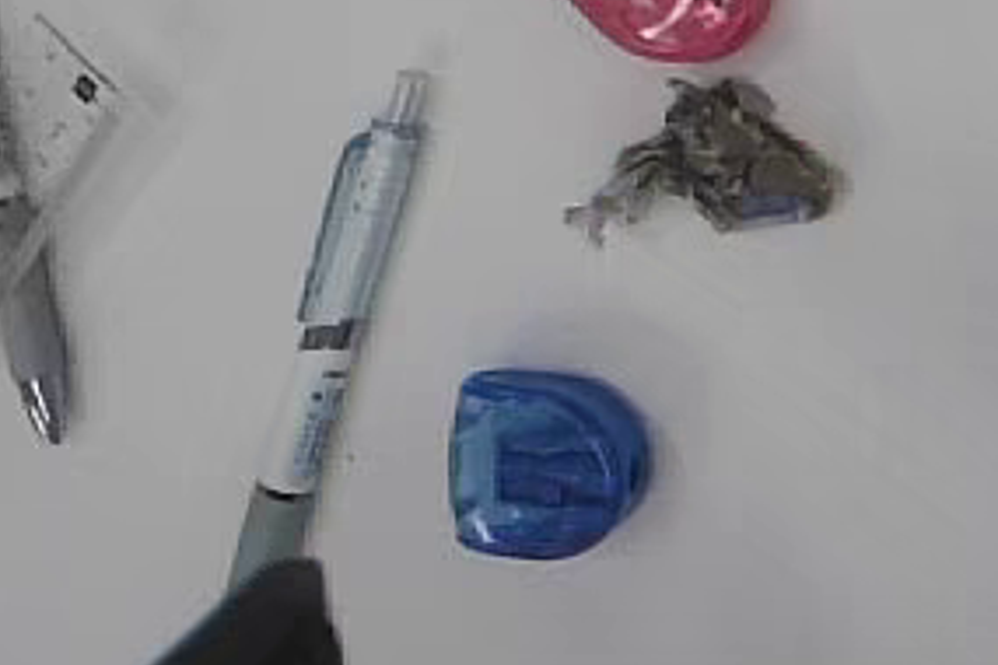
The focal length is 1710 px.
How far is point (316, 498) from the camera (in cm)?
37.9
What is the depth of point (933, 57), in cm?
33.7
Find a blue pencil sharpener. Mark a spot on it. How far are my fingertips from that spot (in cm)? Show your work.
Where the fingertips would meet: pixel (732, 600), depth ≈ 12.1 cm
Blue pencil sharpener: pixel (551, 449), depth ≈ 34.7 cm
Ahead = object depth - fingertip depth = 34.7 - 12.1 = 22.6 cm
Right of the fingertips ≈ -3.9 cm
Down from the fingertips ≈ 1.7 cm
Straight-line distance = sqrt(ahead^2 + right^2 + down^2) = sqrt(22.6^2 + (-3.9)^2 + 1.7^2) = 23.0 cm
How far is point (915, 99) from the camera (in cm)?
33.8
